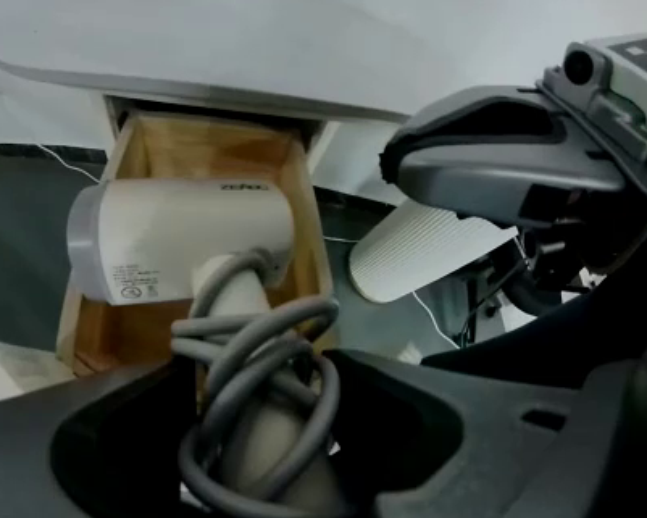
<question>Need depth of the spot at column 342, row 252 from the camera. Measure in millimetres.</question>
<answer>around 1146 mm</answer>
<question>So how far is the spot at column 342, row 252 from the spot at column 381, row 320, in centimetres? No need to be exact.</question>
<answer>around 35 cm</answer>
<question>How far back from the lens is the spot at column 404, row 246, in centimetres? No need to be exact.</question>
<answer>around 88 cm</answer>
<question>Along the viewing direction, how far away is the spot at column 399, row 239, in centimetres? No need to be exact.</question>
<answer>around 89 cm</answer>
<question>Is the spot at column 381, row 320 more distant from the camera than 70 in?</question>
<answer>nope</answer>
